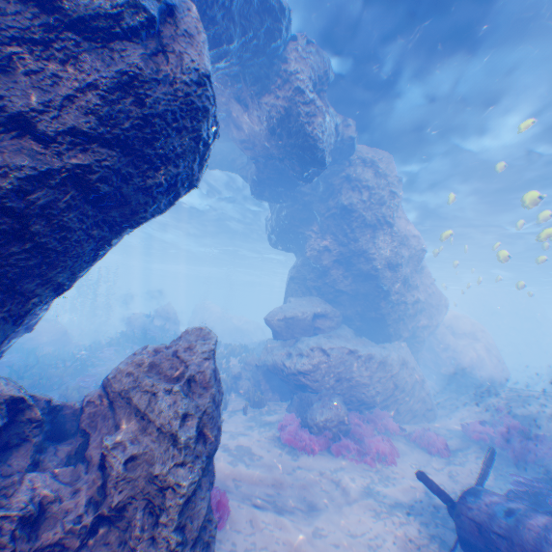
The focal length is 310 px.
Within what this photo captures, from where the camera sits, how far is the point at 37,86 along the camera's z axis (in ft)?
12.3

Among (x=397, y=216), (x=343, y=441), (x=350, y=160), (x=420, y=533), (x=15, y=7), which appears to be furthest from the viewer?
(x=397, y=216)

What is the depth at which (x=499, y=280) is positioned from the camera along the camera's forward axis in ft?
59.8

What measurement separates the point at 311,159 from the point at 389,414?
11.4m

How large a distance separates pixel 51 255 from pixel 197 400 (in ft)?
9.82

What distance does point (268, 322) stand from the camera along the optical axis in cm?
1461

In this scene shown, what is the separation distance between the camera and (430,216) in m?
22.0

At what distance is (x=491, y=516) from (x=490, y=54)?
40.3ft

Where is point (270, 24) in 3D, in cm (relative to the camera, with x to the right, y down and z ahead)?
(-13, -668, 809)

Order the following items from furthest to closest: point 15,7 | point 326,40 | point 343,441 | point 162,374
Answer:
1. point 343,441
2. point 326,40
3. point 162,374
4. point 15,7

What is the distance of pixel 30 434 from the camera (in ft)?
15.2

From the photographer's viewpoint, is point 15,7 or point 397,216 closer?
point 15,7

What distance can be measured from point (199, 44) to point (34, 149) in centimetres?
284

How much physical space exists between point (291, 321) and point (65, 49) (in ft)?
41.4

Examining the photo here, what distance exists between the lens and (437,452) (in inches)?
454

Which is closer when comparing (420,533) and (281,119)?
(420,533)

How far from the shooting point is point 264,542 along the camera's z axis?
641 centimetres

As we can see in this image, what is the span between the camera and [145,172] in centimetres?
481

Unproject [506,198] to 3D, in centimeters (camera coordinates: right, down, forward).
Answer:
(1368, -462, 1794)

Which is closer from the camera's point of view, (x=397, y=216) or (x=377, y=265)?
(x=377, y=265)

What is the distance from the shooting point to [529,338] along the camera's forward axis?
40933 millimetres

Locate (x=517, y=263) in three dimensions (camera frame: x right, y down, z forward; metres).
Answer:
(24.64, -1.25, 30.86)

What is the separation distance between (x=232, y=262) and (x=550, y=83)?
42987 mm
